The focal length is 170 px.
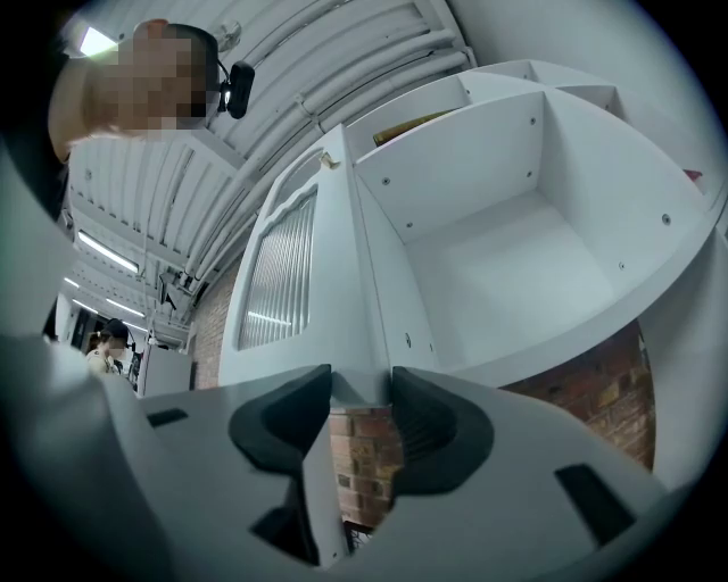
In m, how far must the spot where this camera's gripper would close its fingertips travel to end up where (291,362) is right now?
0.058

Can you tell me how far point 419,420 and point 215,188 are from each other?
1.938m

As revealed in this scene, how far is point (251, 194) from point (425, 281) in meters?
1.439

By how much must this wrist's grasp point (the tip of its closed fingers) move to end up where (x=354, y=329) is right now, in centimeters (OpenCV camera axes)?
(0.1, -2.4, 0.8)

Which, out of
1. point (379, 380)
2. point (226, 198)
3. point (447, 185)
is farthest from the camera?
point (226, 198)

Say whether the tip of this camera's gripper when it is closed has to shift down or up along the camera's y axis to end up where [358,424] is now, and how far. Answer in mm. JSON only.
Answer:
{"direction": "down", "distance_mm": 314}

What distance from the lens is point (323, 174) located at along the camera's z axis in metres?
0.227

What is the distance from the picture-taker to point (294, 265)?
0.192 metres

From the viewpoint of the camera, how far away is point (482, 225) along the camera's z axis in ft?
1.114

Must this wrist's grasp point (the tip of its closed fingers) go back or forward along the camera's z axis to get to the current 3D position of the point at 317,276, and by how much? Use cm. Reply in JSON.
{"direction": "forward", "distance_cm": 3.7}

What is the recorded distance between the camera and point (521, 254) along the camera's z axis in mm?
274

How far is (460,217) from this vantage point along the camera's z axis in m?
0.371

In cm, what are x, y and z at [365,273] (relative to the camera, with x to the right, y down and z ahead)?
(0.1, -1.0, 12.9)

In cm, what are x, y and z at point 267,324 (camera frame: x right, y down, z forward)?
(-10.7, 4.3, 17.4)

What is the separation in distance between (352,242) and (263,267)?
0.694 ft

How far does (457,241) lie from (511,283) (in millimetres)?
150

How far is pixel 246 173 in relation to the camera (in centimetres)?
94.9

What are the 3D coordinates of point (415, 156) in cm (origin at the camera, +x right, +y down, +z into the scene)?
(8.7, -21.8, 24.2)

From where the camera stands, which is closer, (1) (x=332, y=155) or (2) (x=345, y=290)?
(2) (x=345, y=290)

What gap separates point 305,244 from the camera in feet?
0.645

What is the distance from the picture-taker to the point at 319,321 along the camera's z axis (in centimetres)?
12.9

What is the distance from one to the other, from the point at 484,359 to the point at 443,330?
0.314 ft

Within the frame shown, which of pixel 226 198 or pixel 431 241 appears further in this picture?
pixel 226 198

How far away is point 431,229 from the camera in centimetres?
39.7

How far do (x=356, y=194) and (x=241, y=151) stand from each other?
1620mm

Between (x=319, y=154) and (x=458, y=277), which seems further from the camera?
(x=319, y=154)

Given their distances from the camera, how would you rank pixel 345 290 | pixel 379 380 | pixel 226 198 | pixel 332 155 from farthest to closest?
pixel 226 198 → pixel 332 155 → pixel 345 290 → pixel 379 380
